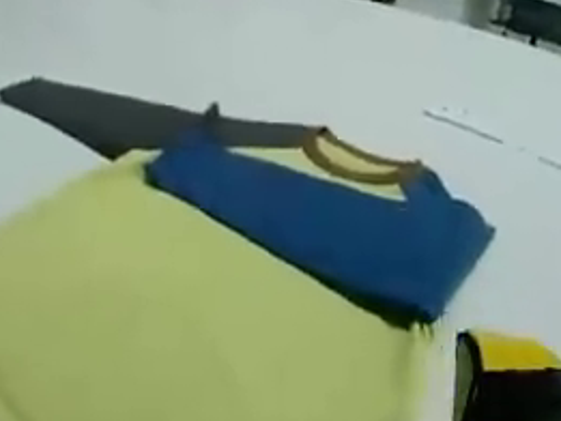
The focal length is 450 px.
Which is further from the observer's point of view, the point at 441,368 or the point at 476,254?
the point at 476,254

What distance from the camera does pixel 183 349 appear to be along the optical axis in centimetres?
28.3

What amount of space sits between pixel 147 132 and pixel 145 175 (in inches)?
3.80

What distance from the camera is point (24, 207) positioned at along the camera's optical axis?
374 mm

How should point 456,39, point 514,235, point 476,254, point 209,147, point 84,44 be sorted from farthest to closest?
point 456,39 → point 84,44 → point 209,147 → point 514,235 → point 476,254

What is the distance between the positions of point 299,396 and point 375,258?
133 mm

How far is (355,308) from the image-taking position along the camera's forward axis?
0.32 m

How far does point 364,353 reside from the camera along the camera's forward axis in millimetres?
292

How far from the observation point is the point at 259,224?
383 millimetres

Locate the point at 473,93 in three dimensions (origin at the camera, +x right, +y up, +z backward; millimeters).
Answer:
(319, 174, -674)

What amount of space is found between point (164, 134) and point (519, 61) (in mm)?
759

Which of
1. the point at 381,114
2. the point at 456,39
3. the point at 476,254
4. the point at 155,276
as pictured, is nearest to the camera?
the point at 155,276

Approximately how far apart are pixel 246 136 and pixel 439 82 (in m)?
0.38

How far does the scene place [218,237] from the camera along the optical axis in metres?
0.37

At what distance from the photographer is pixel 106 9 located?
986mm

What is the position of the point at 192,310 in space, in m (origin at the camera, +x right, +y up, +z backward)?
(-0.059, -0.071, -0.309)

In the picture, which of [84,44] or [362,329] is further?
[84,44]

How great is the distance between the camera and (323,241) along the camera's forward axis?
36.9 centimetres

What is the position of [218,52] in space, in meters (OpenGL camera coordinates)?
(-0.102, 0.269, -0.738)

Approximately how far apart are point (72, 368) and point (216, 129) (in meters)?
0.33

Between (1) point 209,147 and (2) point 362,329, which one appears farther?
(1) point 209,147

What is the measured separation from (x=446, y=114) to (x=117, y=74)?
492 mm

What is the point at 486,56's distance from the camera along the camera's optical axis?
2.746ft
